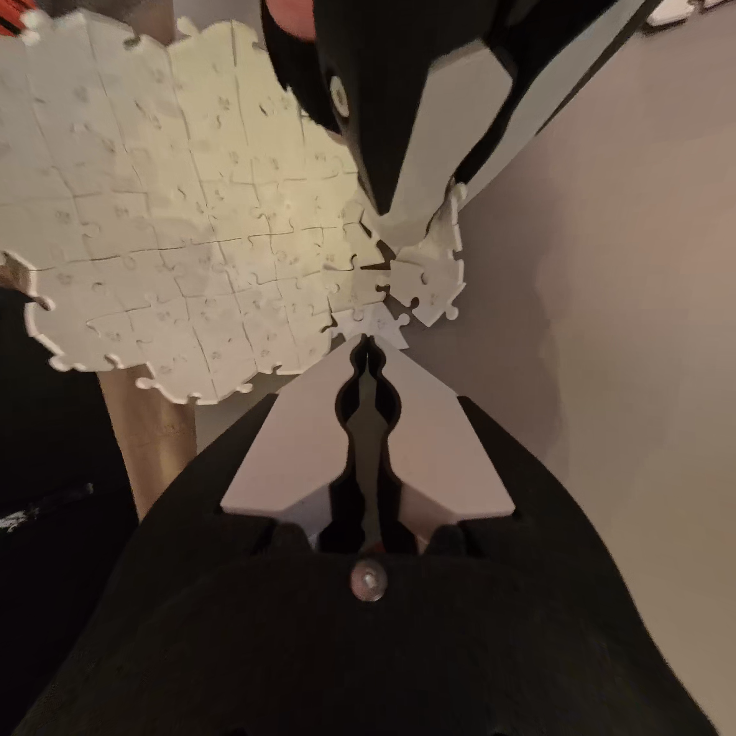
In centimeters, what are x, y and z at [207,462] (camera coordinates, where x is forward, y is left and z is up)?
(7.4, 3.8, -2.3)

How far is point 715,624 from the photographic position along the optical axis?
4.20 inches

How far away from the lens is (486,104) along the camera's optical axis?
6.9cm

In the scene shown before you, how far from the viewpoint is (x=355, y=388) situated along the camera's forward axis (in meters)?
0.104

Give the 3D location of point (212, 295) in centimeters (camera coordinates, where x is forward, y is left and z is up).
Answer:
(14.2, 7.2, 3.3)

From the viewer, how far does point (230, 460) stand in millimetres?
74

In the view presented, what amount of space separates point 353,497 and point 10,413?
0.236 m

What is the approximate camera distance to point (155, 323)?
5.06 inches

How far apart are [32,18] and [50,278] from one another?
0.228 ft

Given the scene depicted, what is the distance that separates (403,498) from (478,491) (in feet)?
0.055

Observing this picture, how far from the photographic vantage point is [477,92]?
0.064 meters

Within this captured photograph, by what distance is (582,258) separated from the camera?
0.413ft

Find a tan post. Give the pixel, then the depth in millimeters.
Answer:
(151, 438), 231 millimeters

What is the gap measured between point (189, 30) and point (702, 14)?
183 millimetres

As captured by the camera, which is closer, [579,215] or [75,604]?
[579,215]

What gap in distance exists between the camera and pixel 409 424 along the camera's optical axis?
86mm

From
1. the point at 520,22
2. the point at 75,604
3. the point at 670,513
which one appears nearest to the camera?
the point at 520,22

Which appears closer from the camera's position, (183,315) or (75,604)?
(183,315)
